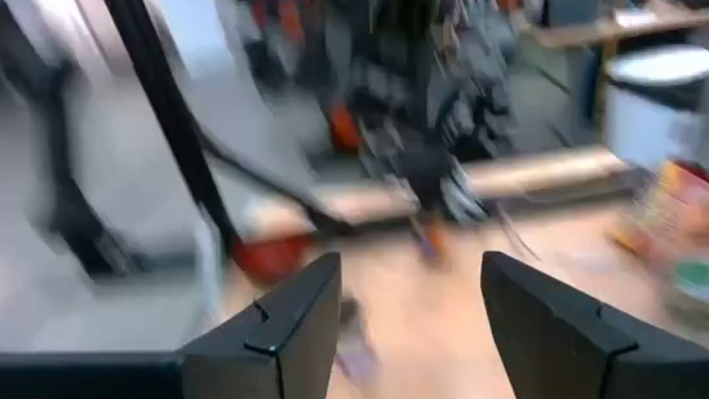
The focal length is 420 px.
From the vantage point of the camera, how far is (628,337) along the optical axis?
0.196 feet

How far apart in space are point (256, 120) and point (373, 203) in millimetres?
3446

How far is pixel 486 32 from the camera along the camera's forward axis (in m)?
2.112

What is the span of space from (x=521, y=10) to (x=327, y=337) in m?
2.444

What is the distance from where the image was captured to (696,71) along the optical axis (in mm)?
1767

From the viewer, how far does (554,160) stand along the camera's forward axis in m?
0.822

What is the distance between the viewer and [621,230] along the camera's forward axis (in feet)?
1.926

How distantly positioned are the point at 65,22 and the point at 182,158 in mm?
4805

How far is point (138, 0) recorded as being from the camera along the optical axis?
54.2 cm

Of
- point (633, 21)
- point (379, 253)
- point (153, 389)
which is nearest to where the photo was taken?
point (153, 389)

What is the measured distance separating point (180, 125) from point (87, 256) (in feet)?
1.068

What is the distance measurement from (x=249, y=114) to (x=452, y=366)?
13.464ft

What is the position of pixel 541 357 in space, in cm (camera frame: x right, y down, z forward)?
(3.4, 2.9, 7.5)

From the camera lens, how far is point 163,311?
710mm

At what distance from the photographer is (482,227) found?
706mm

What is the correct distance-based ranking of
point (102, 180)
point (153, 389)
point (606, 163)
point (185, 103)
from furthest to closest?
point (102, 180) > point (606, 163) > point (185, 103) > point (153, 389)

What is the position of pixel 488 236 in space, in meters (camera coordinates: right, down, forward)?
(0.223, 0.062, 0.681)

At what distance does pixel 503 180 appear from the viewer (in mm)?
796

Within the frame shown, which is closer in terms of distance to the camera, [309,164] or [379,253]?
[379,253]

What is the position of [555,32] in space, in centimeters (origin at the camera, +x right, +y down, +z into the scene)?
(101.9, -84.1, 204.5)

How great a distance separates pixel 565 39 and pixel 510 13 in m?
0.310

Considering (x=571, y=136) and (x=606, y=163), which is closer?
(x=606, y=163)

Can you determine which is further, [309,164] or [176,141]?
[309,164]
